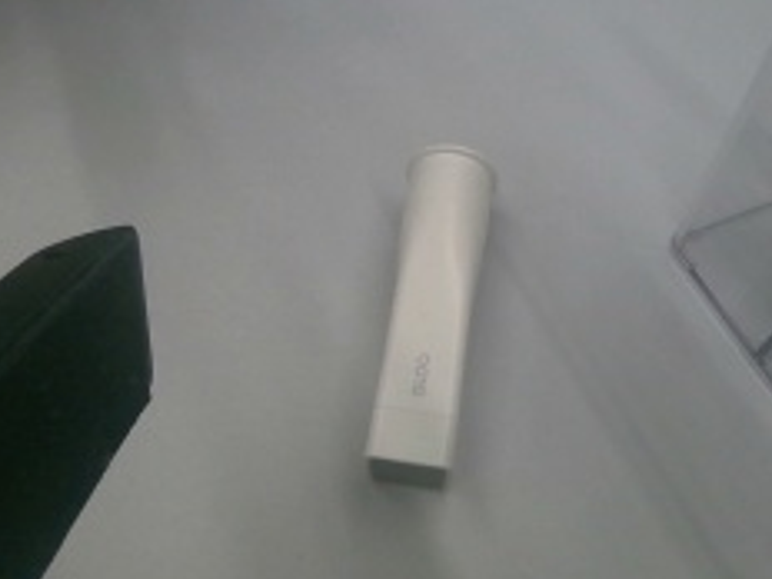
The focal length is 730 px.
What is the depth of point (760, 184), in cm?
17.2
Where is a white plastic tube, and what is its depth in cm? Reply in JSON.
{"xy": [450, 174], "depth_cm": 20.0}
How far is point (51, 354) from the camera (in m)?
0.069
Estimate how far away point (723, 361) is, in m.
0.192
